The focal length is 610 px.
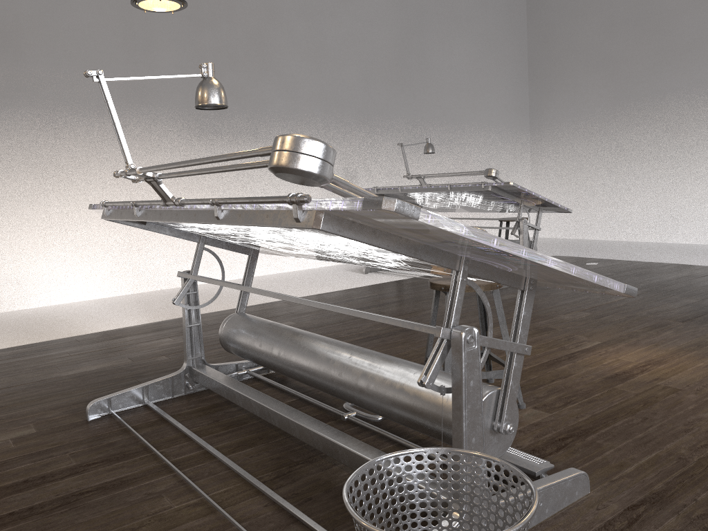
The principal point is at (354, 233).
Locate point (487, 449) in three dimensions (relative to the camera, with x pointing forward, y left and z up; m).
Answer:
(1.66, -0.36, -0.59)

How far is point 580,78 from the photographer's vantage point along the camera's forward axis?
29.1ft

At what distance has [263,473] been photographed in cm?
203

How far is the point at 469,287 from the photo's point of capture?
2457 millimetres

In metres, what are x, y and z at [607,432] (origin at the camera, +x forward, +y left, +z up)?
(2.23, -0.92, -0.72)

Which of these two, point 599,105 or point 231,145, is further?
point 599,105

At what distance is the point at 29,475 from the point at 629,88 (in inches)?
329

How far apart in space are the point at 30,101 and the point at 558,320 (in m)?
4.73

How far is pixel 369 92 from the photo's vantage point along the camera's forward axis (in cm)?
768

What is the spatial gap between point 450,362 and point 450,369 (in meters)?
0.03

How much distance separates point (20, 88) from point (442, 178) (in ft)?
17.2

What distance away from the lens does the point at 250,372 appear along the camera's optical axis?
297 cm

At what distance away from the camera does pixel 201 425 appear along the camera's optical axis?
8.12ft

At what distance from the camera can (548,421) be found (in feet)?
7.71

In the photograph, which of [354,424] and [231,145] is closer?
[354,424]

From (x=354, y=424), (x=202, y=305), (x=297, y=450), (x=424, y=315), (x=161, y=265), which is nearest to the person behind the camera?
(x=297, y=450)

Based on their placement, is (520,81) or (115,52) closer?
(115,52)

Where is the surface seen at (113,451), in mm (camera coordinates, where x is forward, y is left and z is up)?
(2262, 890, -806)

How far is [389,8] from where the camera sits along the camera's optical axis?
7.83m

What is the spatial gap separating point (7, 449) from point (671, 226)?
26.1 ft

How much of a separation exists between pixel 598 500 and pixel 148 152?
17.4ft

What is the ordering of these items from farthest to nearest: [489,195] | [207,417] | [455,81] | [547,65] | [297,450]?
1. [547,65]
2. [455,81]
3. [489,195]
4. [207,417]
5. [297,450]

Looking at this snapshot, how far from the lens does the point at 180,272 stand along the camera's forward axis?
2.77 metres
